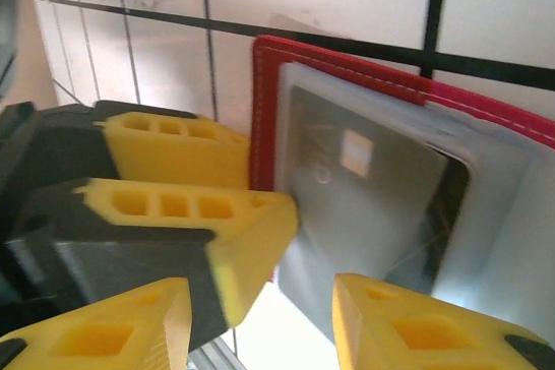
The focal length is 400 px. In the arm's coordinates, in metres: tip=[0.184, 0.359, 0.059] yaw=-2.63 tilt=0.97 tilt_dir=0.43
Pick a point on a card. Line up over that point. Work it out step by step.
Card: pixel (364, 175)
Going straight down, the gripper lands at: (358, 246)
Gap right in the image ~ 0.000 m
Gap up in the image ~ 0.022 m
Image right, in the arm's axes = (cos(yaw), sin(yaw)) = (cos(-2.63), sin(-2.63)) = (-0.872, -0.490)
Image up, in the arm's axes = (-sin(yaw), cos(yaw)) = (0.490, -0.872)
Move = gap right * image right + gap up * image up = 0.000 * (-0.872, -0.490) + 0.022 * (0.490, -0.872) = (0.011, -0.019) m
New position = tip + move = (0.184, 0.359) + (0.011, -0.019) = (0.195, 0.340) m
Length of the move = sqrt(0.011**2 + (-0.019)**2) = 0.022 m
Lined up before moving (within 0.02 m)? 0.022 >= 0.02, so no
